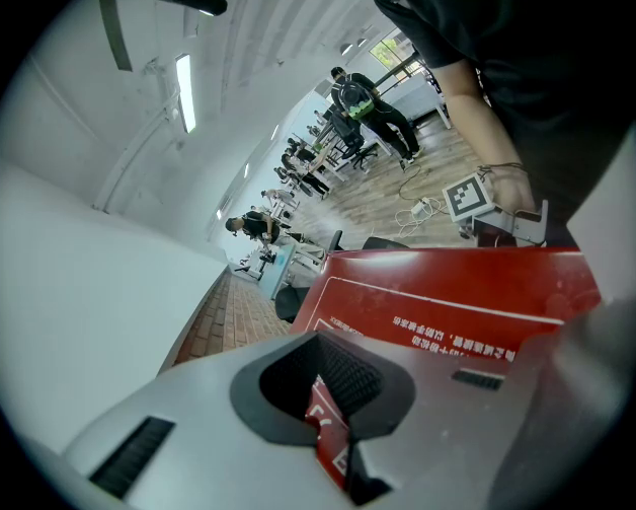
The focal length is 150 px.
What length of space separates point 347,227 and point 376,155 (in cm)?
178.6

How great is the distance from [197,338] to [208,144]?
3.248m

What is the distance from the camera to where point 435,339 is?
5.8 centimetres

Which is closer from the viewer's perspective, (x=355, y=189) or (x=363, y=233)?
(x=363, y=233)

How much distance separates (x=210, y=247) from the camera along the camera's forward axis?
2618 mm

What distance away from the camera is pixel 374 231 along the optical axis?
1924mm

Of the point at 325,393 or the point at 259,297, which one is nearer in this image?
the point at 325,393

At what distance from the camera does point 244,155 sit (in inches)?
100.62

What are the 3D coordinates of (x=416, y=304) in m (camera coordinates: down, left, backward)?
(0.028, -0.056, -0.075)

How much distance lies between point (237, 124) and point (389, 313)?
12.261 feet

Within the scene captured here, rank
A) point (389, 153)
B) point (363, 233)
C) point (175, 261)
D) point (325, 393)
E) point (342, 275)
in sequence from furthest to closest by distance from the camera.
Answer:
point (389, 153) > point (363, 233) > point (175, 261) > point (342, 275) > point (325, 393)

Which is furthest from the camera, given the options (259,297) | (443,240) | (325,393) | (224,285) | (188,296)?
(259,297)

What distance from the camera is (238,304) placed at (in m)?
1.147

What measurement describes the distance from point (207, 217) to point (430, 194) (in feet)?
12.033

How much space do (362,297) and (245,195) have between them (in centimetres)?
423.2

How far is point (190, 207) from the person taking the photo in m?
2.315

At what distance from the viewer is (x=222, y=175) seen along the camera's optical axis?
2.467m

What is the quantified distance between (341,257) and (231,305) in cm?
118.1

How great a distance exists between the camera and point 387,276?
10.1 cm

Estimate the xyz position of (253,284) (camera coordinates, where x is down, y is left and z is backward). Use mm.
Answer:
(535, 1165, -2613)

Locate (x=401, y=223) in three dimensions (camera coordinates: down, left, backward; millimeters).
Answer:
(-366, -975, -1636)

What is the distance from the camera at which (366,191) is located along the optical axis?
2.434 m

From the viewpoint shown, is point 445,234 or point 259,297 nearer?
point 445,234
